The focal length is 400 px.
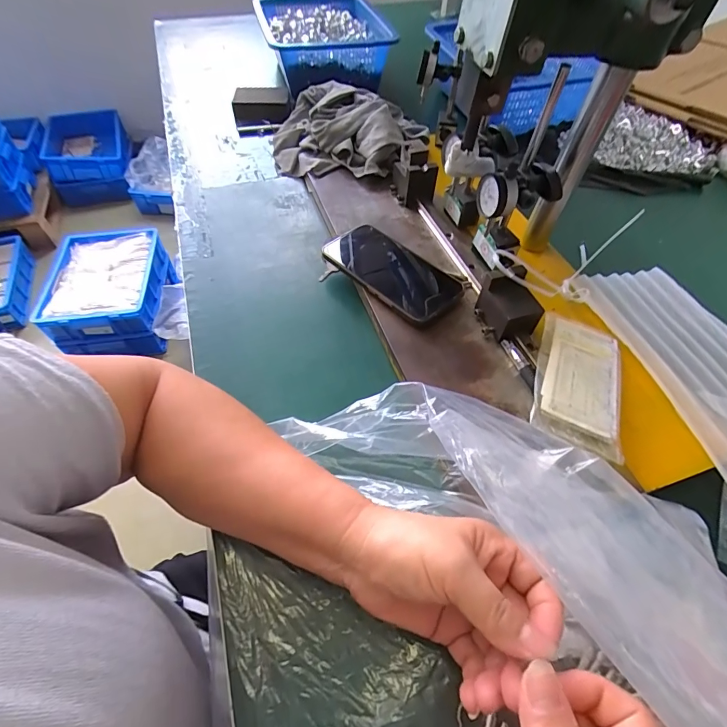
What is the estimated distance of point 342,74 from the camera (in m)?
0.68

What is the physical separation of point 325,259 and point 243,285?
4.03 inches

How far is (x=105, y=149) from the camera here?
2074 mm

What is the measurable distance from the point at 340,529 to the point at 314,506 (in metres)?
0.02

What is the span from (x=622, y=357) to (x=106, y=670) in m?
0.45

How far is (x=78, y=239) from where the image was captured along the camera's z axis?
1457 mm

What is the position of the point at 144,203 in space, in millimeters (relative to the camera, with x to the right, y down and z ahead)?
(-1003, -732, 1837)

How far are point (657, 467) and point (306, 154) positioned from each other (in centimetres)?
58.9

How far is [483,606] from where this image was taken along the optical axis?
0.21m

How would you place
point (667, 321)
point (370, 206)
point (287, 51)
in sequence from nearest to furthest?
point (667, 321), point (370, 206), point (287, 51)

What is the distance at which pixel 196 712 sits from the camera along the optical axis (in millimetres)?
234

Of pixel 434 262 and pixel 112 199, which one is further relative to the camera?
pixel 112 199

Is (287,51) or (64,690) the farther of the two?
(287,51)

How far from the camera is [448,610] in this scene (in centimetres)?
25.2

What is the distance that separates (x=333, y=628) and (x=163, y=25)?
4.196 feet

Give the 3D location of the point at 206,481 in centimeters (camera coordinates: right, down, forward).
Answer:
(-10.4, 7.9, 26.8)

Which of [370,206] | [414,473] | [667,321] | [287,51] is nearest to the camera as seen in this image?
[414,473]

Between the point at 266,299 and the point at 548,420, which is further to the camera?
the point at 266,299

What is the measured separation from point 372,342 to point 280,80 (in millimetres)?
627

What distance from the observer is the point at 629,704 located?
0.613ft

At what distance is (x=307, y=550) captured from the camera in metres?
0.26

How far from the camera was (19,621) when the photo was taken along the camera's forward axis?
0.16 meters

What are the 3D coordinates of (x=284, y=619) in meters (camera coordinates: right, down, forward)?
(-0.054, 0.175, 0.276)
